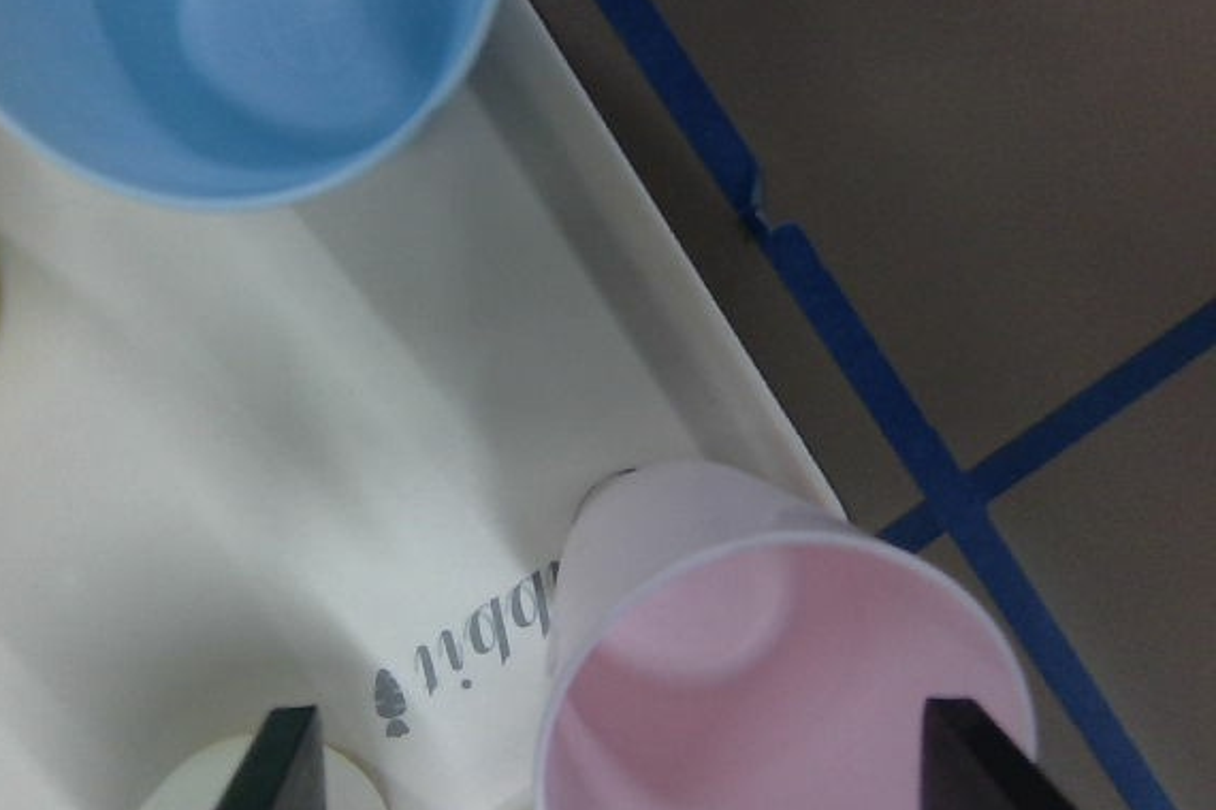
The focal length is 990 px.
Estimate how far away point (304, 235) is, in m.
0.212
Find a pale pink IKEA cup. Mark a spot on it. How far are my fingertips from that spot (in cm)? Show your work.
Where the fingertips would meet: pixel (616, 725), depth ≈ 16.0 cm
Pale pink IKEA cup: pixel (754, 653), depth ≈ 23.2 cm
Forward = object depth − fingertip depth = 23.2 − 16.0 = 7.2 cm
Right of the fingertips ≈ 3.8 cm
Down from the fingertips ≈ 0.9 cm
Total distance = √(forward² + right² + down²) = √(7.2² + 3.8² + 0.9²) = 8.2 cm
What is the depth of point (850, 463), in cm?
23.2
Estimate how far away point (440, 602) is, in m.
0.228
